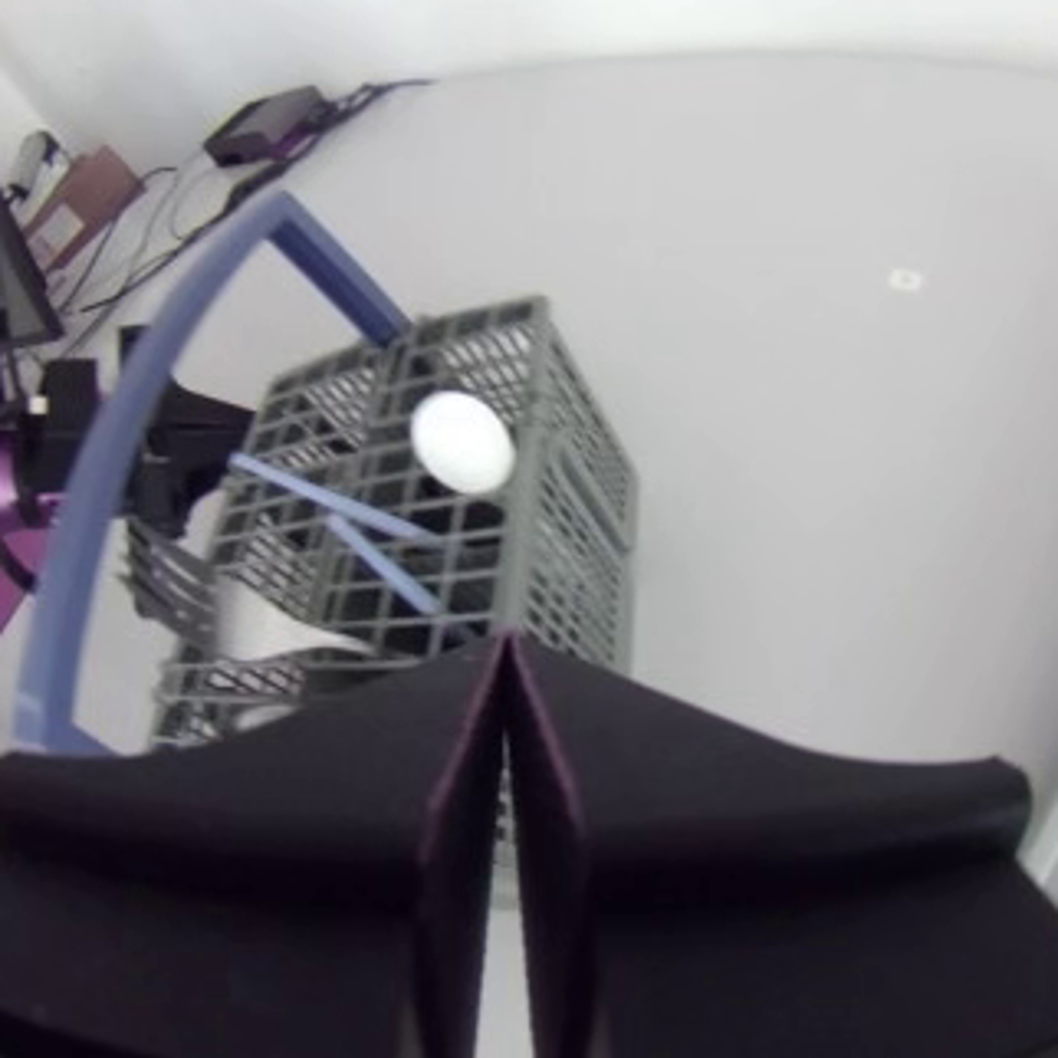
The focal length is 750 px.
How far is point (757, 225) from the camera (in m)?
0.442
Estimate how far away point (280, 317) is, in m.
0.663
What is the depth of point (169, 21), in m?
1.125
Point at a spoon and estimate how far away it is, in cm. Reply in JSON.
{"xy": [455, 435], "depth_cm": 25.3}
